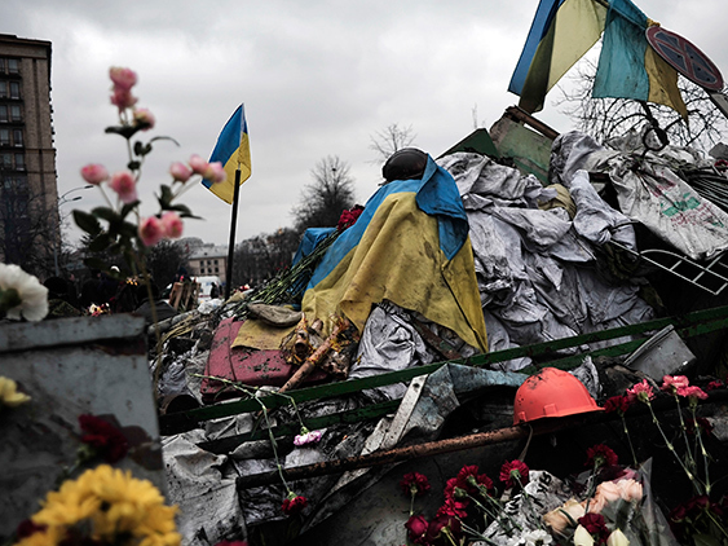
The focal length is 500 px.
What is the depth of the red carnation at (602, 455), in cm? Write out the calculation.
Opposite edges: (586, 455), (618, 455)
Physical size ≈ 13.2 cm
Size in the image = 618 - 586 = 32 px
Distance = focal length * physical size / size in the image = 500 * 13.2 / 32 = 206.2 cm
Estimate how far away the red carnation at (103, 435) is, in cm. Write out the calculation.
Opposite edges: (80, 439), (128, 439)
Physical size ≈ 9.9 cm
Size in the image = 128 - 80 = 48 px
Distance = focal length * physical size / size in the image = 500 * 9.9 / 48 = 103.1 cm
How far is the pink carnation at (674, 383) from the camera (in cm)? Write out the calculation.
Opposite edges: (661, 384), (689, 384)
Physical size ≈ 11.8 cm
Size in the image = 689 - 661 = 28 px
Distance = focal length * physical size / size in the image = 500 * 11.8 / 28 = 210.7 cm
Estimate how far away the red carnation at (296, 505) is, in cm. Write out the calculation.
Opposite edges: (281, 505), (308, 504)
Physical size ≈ 11.5 cm
Size in the image = sqrt((308 - 281)^2 + (505 - 504)^2) = 27 px
Distance = focal length * physical size / size in the image = 500 * 11.5 / 27 = 213.0 cm
